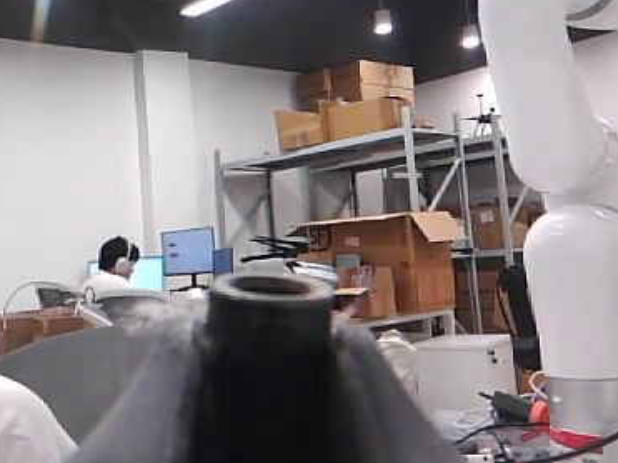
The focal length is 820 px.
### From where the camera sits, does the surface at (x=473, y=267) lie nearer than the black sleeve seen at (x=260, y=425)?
no

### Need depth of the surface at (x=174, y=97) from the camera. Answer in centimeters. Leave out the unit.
470

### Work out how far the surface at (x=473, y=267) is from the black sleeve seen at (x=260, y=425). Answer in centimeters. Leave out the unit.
448

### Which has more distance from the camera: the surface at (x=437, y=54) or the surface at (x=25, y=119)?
surface at (x=437, y=54)

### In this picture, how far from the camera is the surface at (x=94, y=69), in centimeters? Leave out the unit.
442

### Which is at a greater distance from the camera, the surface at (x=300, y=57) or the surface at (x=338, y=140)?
surface at (x=300, y=57)

